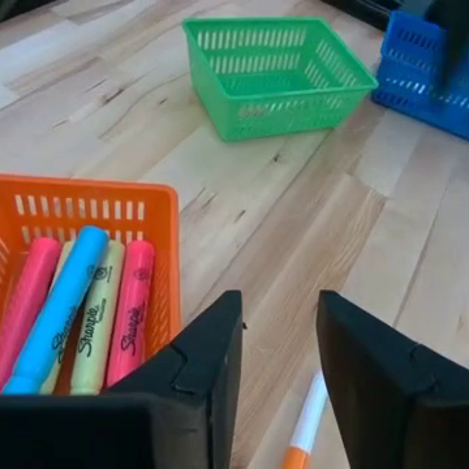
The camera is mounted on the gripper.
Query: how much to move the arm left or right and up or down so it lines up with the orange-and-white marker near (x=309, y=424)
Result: 0.027 m right, then 0.128 m down
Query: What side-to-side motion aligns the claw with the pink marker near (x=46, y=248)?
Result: 0.131 m left
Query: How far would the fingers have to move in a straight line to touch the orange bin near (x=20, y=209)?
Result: 0.203 m
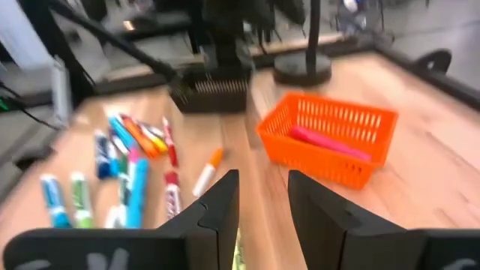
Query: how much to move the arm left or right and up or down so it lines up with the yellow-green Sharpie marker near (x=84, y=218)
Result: 0.197 m left, then 0.137 m down
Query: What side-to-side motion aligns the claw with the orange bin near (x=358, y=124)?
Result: 0.155 m right
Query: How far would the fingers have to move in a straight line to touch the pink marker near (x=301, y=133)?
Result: 0.265 m
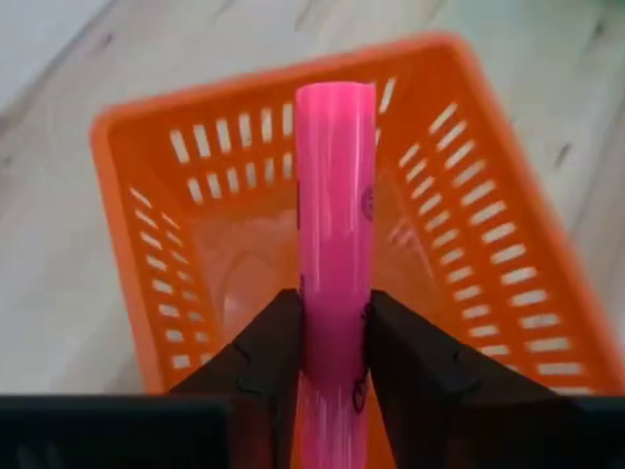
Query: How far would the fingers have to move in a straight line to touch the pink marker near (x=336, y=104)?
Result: 0.052 m
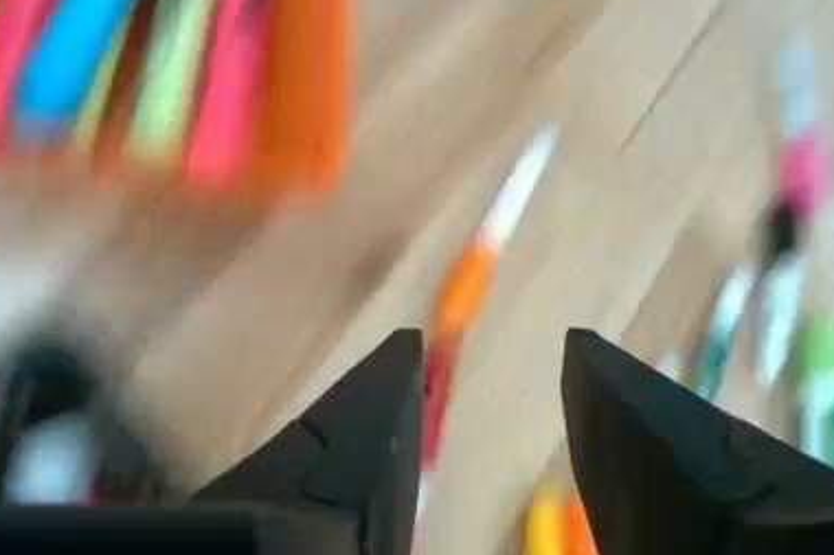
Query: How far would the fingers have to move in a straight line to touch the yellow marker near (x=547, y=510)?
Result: 0.156 m
